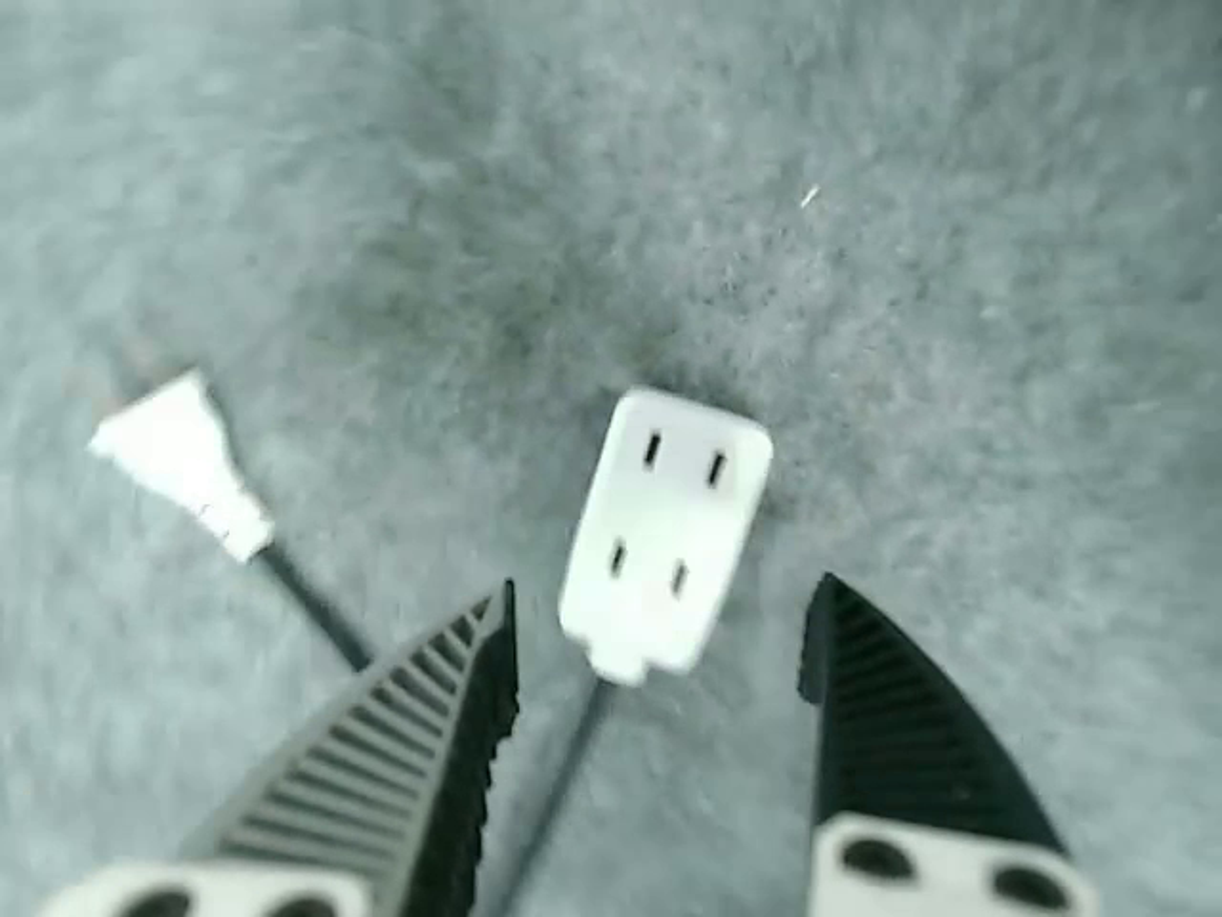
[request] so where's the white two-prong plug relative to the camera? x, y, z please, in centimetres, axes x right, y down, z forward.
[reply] (-9.2, 0.0, 18.7)
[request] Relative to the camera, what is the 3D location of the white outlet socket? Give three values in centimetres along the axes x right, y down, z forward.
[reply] (1.2, 1.2, 15.9)
